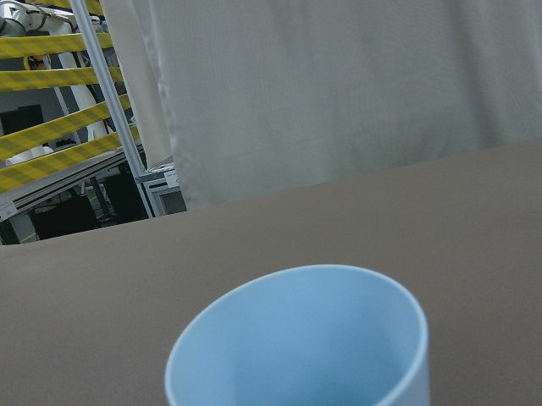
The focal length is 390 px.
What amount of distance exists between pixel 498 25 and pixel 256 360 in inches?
42.67

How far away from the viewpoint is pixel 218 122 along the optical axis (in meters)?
1.147

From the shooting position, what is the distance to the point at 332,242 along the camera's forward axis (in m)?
0.368

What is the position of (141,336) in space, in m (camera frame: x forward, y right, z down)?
(0.301, -0.099, 0.100)

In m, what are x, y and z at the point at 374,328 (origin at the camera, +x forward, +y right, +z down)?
(0.152, 0.040, 0.048)

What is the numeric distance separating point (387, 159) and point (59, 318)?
938 millimetres

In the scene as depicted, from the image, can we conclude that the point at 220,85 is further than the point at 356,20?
Yes

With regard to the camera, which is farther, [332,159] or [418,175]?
[332,159]

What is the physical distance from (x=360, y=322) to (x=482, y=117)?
1044 mm

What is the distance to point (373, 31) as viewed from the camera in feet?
3.359

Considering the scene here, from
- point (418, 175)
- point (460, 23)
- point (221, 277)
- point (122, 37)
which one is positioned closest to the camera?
point (221, 277)

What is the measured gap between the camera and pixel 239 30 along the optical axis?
106.5 cm

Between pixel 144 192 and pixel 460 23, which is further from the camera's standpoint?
pixel 144 192

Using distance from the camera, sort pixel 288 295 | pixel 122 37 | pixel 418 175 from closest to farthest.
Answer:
pixel 288 295
pixel 418 175
pixel 122 37

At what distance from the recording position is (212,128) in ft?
3.793

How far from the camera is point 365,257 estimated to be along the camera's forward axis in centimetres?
32.6

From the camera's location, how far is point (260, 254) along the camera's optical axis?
1.265ft

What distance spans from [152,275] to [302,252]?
159mm

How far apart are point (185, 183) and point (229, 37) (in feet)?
1.462

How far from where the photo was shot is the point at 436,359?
8.03 inches

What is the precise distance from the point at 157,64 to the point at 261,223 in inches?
33.45

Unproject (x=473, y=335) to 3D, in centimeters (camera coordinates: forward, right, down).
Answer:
(21.3, 11.0, 7.1)

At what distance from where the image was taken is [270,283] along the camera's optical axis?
0.533 ft
